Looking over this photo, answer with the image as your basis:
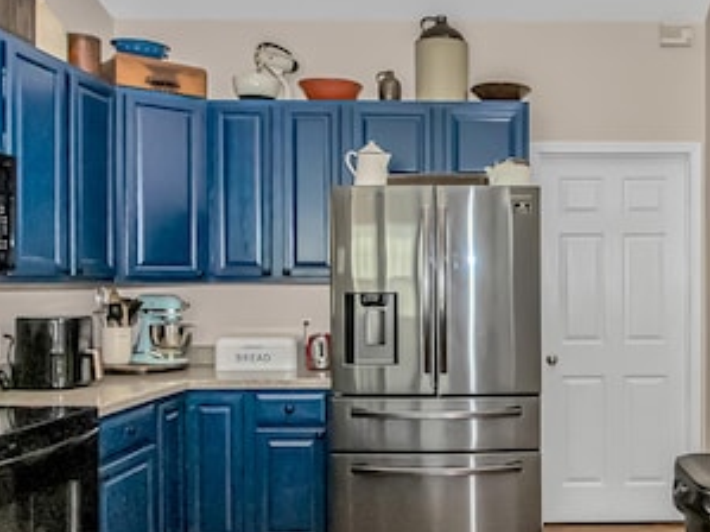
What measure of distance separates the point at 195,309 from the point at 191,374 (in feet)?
1.52

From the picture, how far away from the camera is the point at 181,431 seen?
4179mm

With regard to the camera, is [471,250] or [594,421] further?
[594,421]

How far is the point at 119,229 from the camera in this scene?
170 inches

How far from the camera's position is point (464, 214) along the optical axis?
3.80 m

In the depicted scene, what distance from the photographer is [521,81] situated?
4752mm

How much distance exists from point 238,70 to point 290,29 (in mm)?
364

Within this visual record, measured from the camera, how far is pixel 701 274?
4598mm

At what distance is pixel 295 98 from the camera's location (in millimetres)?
4767

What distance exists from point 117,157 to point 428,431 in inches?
77.5

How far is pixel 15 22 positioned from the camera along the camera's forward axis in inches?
141

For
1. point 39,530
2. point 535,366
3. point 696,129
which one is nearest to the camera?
point 39,530

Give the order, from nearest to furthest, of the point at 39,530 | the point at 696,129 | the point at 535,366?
1. the point at 39,530
2. the point at 535,366
3. the point at 696,129

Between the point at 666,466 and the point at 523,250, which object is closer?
the point at 523,250

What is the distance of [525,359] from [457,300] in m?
0.40

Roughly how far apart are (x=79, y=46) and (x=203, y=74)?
2.10 feet

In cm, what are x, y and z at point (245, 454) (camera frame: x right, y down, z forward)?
(-50, 89, 417)

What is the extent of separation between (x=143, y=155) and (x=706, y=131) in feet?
9.61

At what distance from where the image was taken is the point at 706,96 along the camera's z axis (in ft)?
15.0

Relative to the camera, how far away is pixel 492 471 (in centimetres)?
375

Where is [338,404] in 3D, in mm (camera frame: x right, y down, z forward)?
(-66, 616, 3883)

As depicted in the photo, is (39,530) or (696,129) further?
(696,129)

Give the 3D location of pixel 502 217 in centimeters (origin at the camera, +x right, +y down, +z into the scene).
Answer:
(65, -21, 379)
